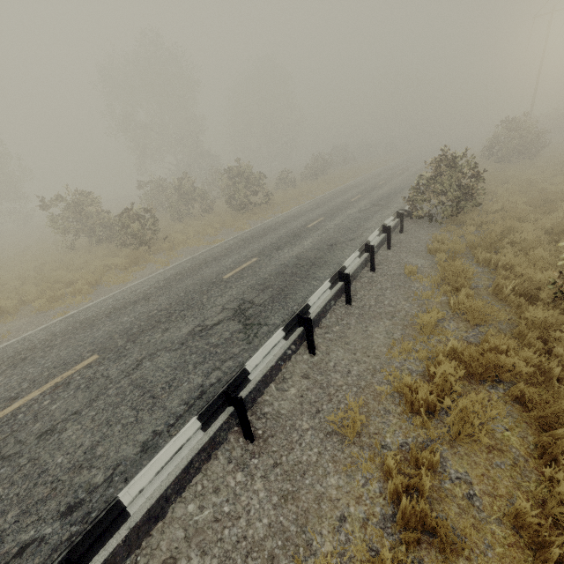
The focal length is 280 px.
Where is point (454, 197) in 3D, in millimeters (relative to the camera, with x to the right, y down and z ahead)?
(6477, -3164, 10602)

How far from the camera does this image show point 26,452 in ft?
13.7

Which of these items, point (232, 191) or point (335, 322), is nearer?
point (335, 322)

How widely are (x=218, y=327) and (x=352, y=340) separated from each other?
120 inches

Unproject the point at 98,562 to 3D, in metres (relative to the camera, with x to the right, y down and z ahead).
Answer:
(-1.90, 2.91, 2.92)

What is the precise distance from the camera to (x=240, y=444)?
4.03m

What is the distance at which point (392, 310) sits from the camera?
6.54m

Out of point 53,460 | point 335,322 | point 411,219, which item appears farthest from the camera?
point 411,219

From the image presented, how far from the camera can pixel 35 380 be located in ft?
18.8

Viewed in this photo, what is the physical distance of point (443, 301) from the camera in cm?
655

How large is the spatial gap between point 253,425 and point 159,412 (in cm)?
156

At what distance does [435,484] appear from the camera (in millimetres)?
3242

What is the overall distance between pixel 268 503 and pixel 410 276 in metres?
6.59

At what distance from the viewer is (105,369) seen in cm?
569

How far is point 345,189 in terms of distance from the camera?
878 inches

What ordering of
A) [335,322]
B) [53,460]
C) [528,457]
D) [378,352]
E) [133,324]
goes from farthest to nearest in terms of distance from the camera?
[133,324]
[335,322]
[378,352]
[53,460]
[528,457]

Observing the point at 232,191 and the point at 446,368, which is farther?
the point at 232,191

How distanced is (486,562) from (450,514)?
39 cm

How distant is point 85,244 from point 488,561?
22.3 m

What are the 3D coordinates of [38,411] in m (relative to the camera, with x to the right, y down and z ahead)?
(-4.24, 2.24, 4.90)

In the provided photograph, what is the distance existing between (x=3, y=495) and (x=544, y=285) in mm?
10025

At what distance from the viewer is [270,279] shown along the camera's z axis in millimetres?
8547

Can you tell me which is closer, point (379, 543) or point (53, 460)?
point (379, 543)
